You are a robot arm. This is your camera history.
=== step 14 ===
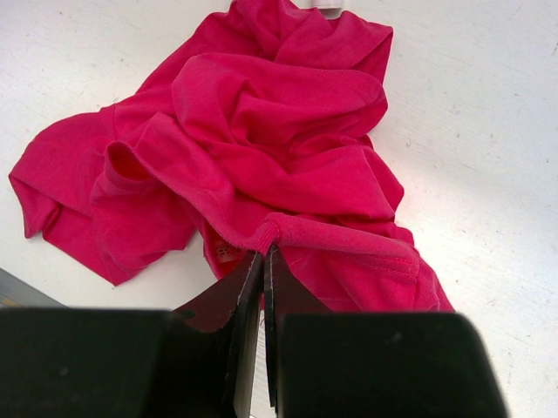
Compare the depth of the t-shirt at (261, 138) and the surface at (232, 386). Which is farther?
The t-shirt at (261, 138)
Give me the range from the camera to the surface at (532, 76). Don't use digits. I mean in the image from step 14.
Thirty-two centimetres
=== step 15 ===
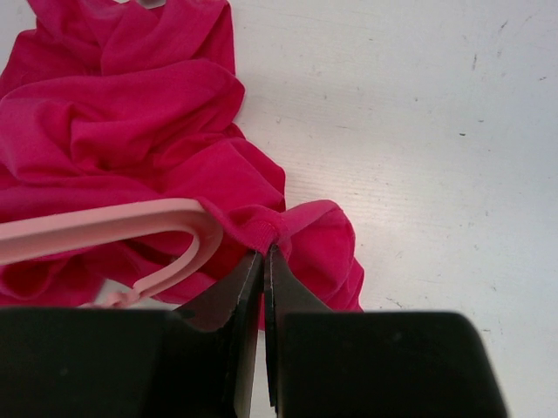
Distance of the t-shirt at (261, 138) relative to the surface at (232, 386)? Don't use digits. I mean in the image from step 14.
Twenty-four centimetres
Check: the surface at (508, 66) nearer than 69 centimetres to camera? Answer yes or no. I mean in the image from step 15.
Yes
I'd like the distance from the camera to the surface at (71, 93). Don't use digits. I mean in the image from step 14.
Thirty-six centimetres
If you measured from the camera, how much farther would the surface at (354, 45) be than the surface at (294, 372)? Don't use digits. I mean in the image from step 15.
Twenty-eight centimetres
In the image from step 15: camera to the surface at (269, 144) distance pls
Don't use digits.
Thirty centimetres
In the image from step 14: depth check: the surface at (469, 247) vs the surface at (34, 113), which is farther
The surface at (34, 113)
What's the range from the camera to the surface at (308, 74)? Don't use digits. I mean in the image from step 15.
Thirty-one centimetres
